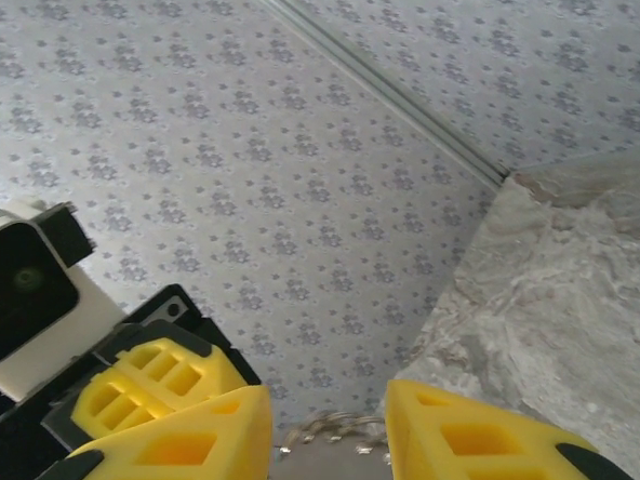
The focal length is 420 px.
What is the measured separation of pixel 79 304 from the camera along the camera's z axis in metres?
0.170

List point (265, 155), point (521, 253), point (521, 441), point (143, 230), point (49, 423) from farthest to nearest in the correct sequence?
1. point (265, 155)
2. point (143, 230)
3. point (521, 253)
4. point (49, 423)
5. point (521, 441)

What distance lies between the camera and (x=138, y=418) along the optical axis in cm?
13.1

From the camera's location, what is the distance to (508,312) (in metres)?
0.608

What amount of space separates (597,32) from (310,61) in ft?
1.510

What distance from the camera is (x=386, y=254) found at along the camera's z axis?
2.712ft

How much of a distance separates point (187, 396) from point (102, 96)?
0.702 meters

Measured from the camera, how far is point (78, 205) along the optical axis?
0.684 m

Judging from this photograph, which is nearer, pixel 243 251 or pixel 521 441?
pixel 521 441

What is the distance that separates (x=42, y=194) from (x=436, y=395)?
75.8cm

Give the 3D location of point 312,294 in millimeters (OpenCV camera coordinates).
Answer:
(-13, 102, 789)

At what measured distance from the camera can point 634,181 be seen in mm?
547

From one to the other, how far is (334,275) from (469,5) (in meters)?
0.481

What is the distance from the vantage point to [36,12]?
66.4 centimetres

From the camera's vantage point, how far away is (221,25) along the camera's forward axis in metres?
0.738

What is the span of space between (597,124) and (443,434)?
2.251 feet

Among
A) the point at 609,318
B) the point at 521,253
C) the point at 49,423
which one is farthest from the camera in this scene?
the point at 521,253

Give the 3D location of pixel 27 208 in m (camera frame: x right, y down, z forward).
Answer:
(-0.114, -0.012, 0.164)

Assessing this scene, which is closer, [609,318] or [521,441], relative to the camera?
[521,441]

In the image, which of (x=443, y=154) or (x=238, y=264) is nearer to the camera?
(x=238, y=264)

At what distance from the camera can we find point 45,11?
66.7cm

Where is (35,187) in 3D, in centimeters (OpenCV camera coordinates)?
(-45.3, -8.3, 66.8)

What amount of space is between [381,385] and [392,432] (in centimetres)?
79.1
